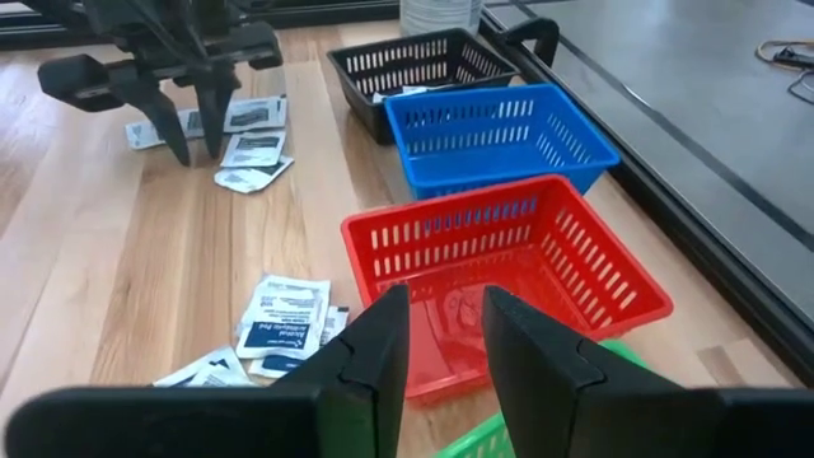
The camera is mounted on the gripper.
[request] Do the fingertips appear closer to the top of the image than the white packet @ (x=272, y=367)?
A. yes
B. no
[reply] A
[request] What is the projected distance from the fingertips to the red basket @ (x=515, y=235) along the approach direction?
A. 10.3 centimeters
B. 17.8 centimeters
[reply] B
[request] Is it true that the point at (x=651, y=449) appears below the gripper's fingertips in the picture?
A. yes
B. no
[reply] A
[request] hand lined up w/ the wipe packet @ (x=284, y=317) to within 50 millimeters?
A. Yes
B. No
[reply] B
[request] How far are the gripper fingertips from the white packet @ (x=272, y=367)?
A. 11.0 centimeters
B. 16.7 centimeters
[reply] B
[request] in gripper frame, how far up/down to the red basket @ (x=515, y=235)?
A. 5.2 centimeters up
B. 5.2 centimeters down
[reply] B
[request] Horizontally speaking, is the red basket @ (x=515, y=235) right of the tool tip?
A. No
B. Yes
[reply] B
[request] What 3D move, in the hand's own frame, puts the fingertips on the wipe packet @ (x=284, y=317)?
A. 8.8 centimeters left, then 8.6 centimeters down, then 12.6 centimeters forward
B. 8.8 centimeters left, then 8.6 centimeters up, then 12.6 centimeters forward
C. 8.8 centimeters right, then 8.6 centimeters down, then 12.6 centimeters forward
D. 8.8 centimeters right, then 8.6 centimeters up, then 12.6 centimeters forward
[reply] A
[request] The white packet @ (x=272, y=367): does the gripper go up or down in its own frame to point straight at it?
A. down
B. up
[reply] A
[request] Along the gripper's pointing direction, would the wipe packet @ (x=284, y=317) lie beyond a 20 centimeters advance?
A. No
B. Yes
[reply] A
